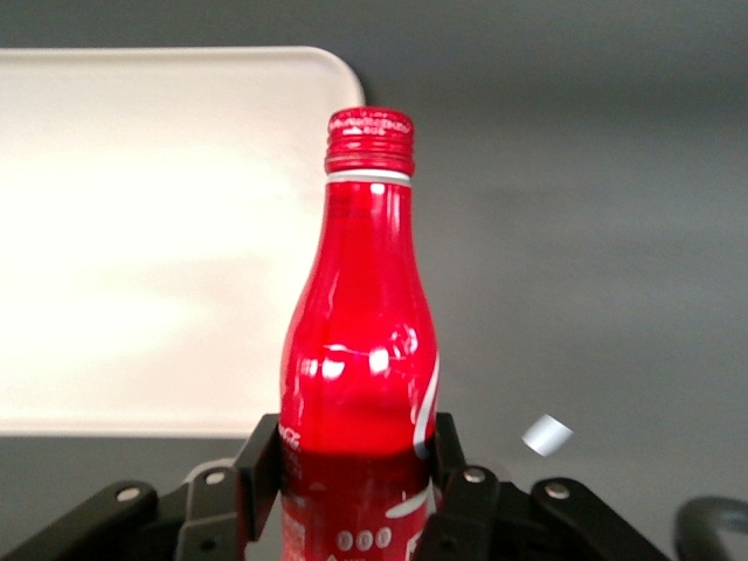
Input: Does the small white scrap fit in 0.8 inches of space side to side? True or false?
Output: False.
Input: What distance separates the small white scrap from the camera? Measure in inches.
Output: 13.7 inches.
